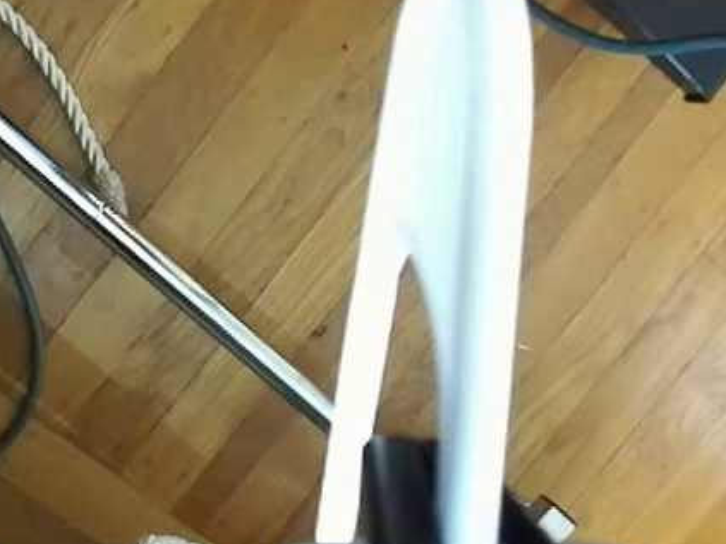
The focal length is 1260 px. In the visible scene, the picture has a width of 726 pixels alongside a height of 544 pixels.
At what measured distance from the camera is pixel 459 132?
0.470 ft

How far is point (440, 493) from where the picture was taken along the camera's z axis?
14.7 cm

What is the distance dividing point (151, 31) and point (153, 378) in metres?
0.242

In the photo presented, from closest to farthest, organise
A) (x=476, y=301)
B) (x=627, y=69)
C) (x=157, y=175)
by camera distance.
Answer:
(x=476, y=301) → (x=157, y=175) → (x=627, y=69)

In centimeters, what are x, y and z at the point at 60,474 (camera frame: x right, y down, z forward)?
(-21.9, 14.7, 88.9)

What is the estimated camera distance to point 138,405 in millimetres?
896

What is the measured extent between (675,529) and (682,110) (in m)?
0.333

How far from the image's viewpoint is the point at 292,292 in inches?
35.87

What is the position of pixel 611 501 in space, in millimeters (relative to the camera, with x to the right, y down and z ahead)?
(195, 184, 1027)

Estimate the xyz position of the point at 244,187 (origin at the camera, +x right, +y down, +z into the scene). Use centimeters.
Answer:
(-8.4, -5.9, 89.1)

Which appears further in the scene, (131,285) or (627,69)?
(627,69)

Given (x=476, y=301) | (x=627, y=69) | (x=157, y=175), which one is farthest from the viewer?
(x=627, y=69)

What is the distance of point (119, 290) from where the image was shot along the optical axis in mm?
878

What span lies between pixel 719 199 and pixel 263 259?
0.359 metres

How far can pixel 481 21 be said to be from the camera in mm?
141

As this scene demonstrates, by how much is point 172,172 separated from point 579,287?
0.324 m

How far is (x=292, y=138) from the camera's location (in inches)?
35.33

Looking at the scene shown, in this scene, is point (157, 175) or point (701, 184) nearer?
point (157, 175)

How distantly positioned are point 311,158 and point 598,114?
8.62 inches

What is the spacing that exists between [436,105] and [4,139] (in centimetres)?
63.9

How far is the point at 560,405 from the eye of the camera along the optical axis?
0.996 m

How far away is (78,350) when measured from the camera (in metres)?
0.877
